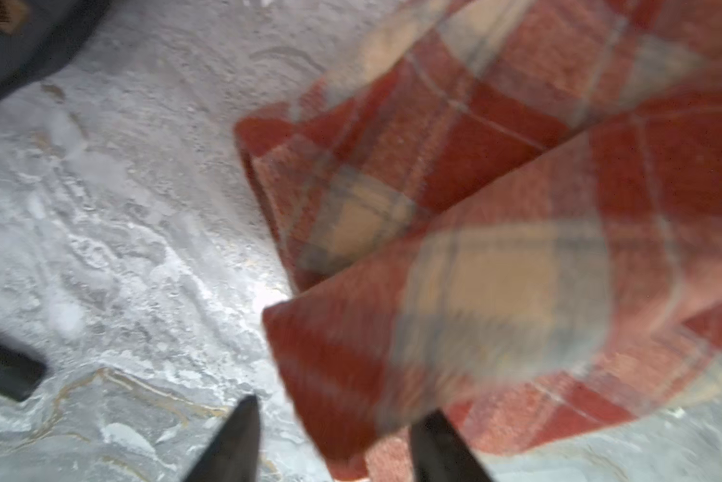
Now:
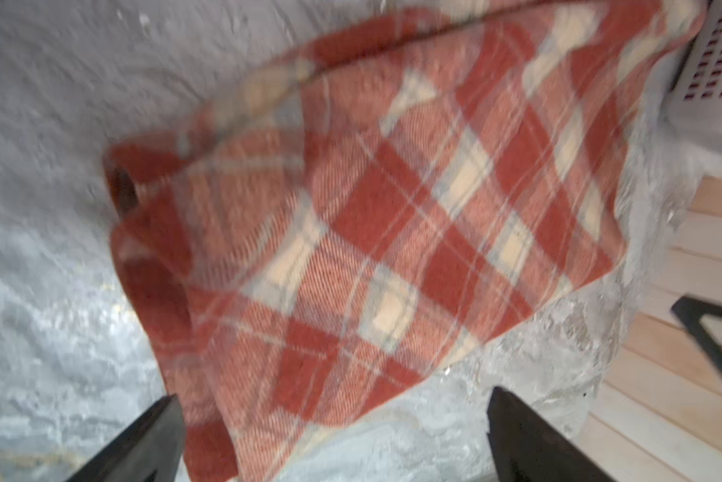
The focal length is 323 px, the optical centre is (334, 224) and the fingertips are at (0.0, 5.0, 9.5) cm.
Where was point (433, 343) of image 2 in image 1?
[655, 371]
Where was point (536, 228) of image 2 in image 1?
out of view
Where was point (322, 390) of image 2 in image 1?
[470, 405]
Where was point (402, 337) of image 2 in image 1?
[599, 357]
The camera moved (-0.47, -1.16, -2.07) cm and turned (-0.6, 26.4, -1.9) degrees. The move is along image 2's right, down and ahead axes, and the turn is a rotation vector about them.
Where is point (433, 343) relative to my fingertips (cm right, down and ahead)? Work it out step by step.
Same point in image 1: (655, 371)
Lens distortion: small
Without the rotation = (655, 371) rotated by (0.6, -26.4, 1.9) degrees = (438, 337)
Parallax in y = 337 - 343 = -6 px, too small to triangulate
Estimated depth ≈ 21.9 cm
Right of the camera ≈ 6.7 cm
Down from the camera ≈ 7.6 cm
From the fingertips = (right, down, depth) - fingertips = (6.7, 7.6, 21.9) - (0.0, 5.0, 9.5) = (6.7, 2.6, 12.4) cm
Between the fingers? no
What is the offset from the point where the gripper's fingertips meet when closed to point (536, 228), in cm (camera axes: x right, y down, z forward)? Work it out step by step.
Same point in image 1: out of view, so can't triangulate
Estimated depth ≈ 26.5 cm
Right of the camera = (x - centre x) * depth / focal length = (536 - 334) * 26.5 / 323 = 16.6 cm
Down from the camera = (y - centre y) * depth / focal length = (228 - 224) * 26.5 / 323 = 0.3 cm
From the fingertips = (right, down, depth) - fingertips = (16.6, 0.3, 26.5) - (0.0, 5.0, 9.5) = (16.6, -4.7, 17.0) cm
Between the fingers? no
